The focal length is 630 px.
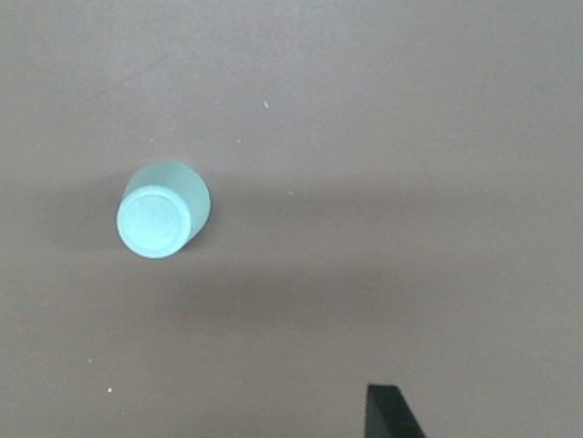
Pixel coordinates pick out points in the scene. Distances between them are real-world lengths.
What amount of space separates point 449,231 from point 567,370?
0.172m

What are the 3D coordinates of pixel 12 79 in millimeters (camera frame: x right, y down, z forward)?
(-242, -121, 519)

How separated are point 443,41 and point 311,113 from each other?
0.416 feet

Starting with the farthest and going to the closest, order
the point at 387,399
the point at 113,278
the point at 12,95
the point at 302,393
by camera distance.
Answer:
the point at 302,393 > the point at 113,278 > the point at 12,95 > the point at 387,399

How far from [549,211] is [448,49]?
0.169 m

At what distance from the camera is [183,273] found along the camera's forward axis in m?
0.568

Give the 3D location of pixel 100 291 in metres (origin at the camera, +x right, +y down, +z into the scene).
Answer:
(-0.174, 0.066, 0.566)

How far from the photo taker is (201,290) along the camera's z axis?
1.879 ft

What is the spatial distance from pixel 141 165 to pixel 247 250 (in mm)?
121

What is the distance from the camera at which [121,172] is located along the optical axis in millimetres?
544

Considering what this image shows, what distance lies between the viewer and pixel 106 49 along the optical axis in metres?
0.520

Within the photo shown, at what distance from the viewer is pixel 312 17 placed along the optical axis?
528 millimetres

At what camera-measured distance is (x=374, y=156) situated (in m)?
0.558

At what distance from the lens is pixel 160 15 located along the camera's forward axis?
0.518 meters

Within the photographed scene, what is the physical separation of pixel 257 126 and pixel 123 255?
16.7 cm

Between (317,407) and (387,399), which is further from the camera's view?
(317,407)

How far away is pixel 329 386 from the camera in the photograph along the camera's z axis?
1.972 feet

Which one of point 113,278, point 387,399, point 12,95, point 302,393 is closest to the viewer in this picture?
point 387,399

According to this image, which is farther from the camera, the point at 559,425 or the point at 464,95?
the point at 559,425

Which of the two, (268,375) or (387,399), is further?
(268,375)

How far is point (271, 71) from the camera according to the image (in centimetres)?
53.5

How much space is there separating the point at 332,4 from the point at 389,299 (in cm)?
26.5

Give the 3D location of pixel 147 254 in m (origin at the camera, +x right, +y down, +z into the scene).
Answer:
(-0.110, 0.027, 0.479)
